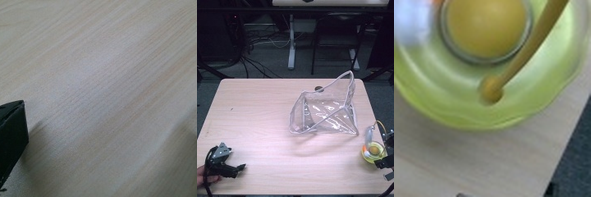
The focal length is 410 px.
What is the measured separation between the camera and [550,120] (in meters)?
0.233

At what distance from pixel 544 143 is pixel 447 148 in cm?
5.2

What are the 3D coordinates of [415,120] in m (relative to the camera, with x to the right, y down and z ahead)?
(-0.041, 0.011, 0.216)

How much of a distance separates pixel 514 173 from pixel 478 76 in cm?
7.7

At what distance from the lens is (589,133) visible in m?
0.939

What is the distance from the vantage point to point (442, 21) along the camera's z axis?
0.550 ft

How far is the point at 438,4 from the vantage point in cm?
17.0

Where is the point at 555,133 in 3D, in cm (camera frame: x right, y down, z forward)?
(3.3, 1.9, 23.3)

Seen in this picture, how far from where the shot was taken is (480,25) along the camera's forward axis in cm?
16.2

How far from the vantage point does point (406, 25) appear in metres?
0.167

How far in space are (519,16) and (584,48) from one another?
0.033 metres

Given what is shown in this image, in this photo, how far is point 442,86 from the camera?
0.554 feet

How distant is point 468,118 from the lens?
0.565ft

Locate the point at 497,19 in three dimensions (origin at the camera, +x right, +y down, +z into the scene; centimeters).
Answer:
(0.1, -3.0, 16.3)

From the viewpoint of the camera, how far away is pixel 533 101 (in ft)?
0.580

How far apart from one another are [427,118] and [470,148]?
0.028 m
